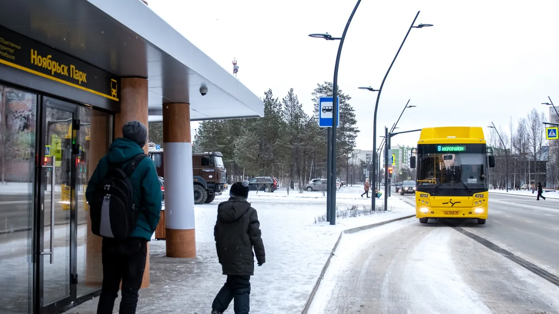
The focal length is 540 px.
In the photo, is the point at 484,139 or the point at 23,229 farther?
the point at 484,139

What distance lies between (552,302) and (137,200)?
5.86 metres

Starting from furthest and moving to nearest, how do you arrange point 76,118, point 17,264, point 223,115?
point 223,115
point 76,118
point 17,264

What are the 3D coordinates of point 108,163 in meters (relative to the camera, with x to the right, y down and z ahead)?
(-1.38, 0.05, 4.50)

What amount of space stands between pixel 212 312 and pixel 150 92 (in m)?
4.88

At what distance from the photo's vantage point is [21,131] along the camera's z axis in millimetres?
5675

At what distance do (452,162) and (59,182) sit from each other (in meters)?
15.7

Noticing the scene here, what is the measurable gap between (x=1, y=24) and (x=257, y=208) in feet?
70.0

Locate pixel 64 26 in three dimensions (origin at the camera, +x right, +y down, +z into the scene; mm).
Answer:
(-2051, -1245, 5297)

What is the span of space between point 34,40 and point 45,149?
45.4 inches

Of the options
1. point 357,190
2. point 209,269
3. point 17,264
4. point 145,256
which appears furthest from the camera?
point 357,190

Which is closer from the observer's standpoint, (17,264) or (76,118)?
(17,264)

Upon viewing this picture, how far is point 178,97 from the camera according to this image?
10115 millimetres

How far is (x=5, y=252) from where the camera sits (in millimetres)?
5496

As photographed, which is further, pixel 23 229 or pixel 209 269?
pixel 209 269

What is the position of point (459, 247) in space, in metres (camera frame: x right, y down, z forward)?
(4.48, 2.26, 13.39)

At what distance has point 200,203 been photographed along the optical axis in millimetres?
29027

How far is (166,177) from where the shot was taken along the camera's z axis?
10.2m

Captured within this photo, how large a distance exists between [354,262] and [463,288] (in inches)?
122

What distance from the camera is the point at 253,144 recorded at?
63.8 metres

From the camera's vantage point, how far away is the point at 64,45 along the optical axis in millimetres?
6086

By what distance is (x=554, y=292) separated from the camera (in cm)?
788

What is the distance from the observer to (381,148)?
59.6 m
